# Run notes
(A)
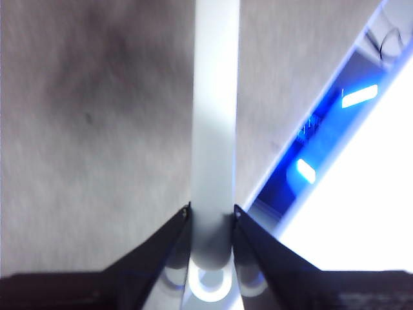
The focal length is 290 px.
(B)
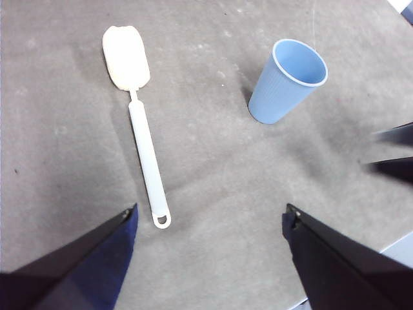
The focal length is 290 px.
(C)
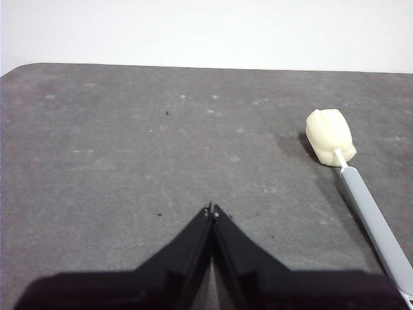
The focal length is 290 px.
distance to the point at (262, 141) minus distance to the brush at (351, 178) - 109 mm
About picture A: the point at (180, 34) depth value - 232 mm
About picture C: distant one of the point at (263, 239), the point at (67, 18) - the point at (67, 18)
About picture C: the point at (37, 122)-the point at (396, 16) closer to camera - the point at (37, 122)
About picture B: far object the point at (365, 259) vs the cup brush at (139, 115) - the cup brush at (139, 115)
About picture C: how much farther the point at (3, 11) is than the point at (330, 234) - 333 mm
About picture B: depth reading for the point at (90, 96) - 391 mm
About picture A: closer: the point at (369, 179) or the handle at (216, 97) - the handle at (216, 97)
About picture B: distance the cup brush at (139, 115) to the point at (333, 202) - 296 mm
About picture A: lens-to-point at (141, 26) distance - 233 mm
